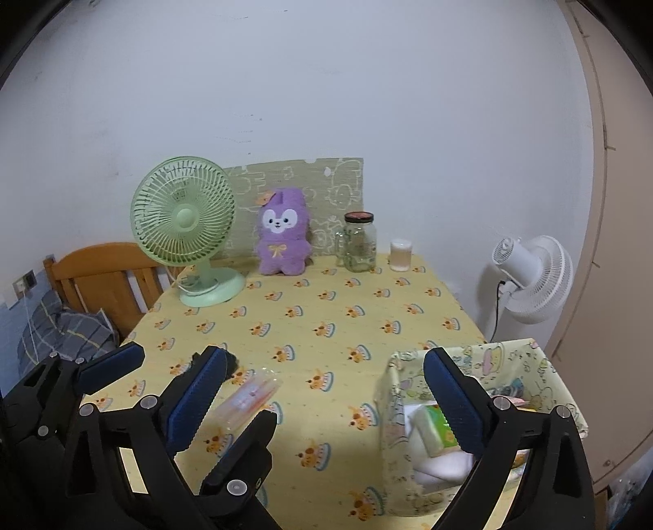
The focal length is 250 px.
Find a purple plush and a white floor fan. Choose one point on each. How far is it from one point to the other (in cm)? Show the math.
Purple plush: at (282, 232), depth ≈ 59.1 cm
White floor fan: at (530, 277), depth ≈ 54.8 cm
Difference across the image ≈ 70.5 cm
Depth difference = 59.1 − 54.8 = 4.3 cm
Total distance = √(difference across the image² + depth difference²) = √(70.5² + 4.3²) = 70.6 cm
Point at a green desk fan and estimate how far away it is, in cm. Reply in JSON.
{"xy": [185, 222], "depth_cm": 38.7}
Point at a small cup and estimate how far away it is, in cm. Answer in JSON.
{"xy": [400, 255], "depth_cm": 60.5}
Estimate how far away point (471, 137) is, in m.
0.56
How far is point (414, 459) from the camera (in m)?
0.19
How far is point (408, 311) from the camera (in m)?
0.46
